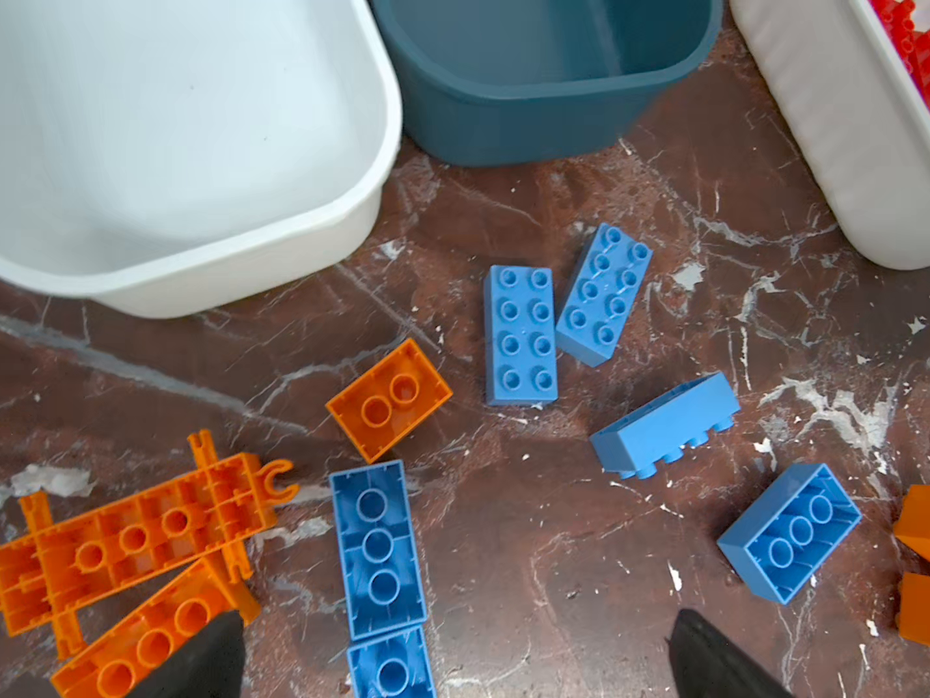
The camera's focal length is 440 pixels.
- Report the long orange brick at pixel (151, 643)'s offset above or below the gripper's aim line in the gripper's frame.
A: down 0.07 m
B: up 0.07 m
- A
- Check: the long orange brick at pixel (151, 643) lies to the left of the end effector?
A: Yes
B: No
- A
- How far should I advance the hand so its fingertips are level with the long orange brick at pixel (151, 643)?
A: 0.11 m
B: 0.05 m
C: 0.24 m
D: 0.53 m
- B
